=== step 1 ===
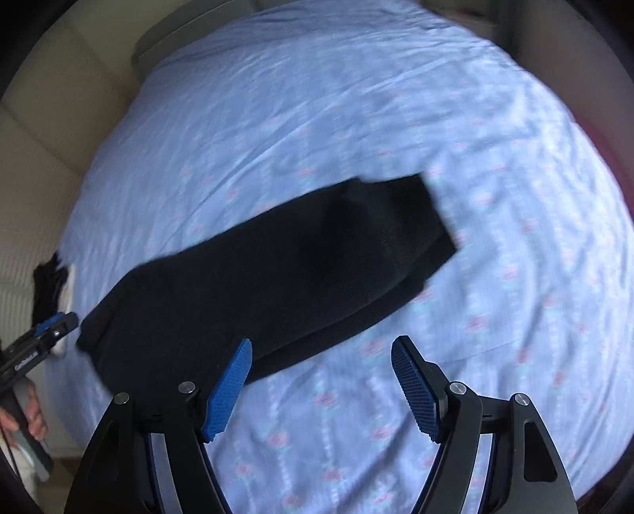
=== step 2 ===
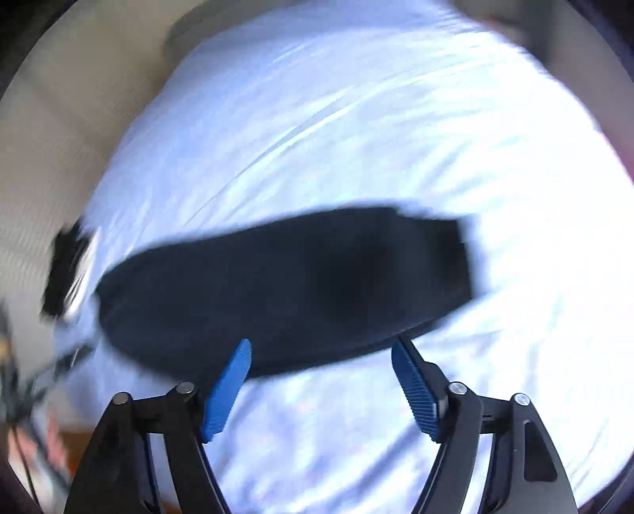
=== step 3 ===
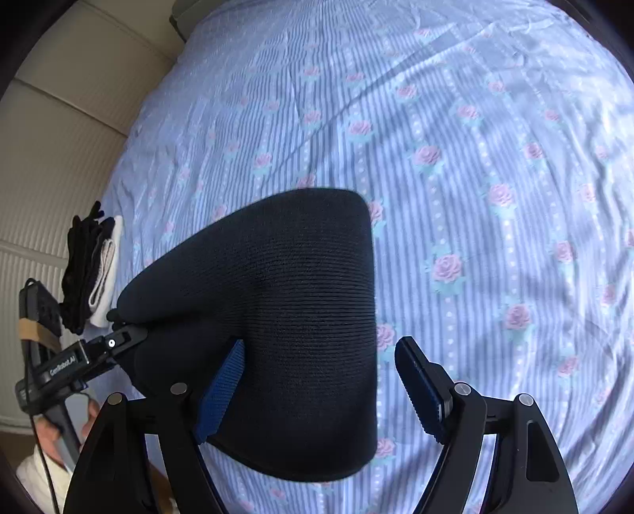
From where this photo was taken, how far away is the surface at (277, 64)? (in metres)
about 0.266 metres

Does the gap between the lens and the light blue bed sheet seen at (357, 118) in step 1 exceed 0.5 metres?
no

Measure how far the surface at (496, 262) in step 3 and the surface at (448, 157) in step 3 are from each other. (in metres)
about 0.088 metres

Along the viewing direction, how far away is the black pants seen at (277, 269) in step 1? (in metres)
about 0.249 metres

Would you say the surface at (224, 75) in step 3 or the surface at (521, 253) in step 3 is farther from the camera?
the surface at (224, 75) in step 3

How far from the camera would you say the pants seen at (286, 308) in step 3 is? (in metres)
about 0.109 metres

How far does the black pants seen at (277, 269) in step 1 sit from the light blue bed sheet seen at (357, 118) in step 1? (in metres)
about 0.248 metres

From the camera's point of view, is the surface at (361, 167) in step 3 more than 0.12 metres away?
yes

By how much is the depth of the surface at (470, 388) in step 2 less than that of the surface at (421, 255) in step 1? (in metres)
0.053 metres

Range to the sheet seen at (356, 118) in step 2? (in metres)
about 0.307 metres

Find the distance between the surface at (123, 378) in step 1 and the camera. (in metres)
about 0.245 metres

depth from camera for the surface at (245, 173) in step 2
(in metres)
about 0.325 metres

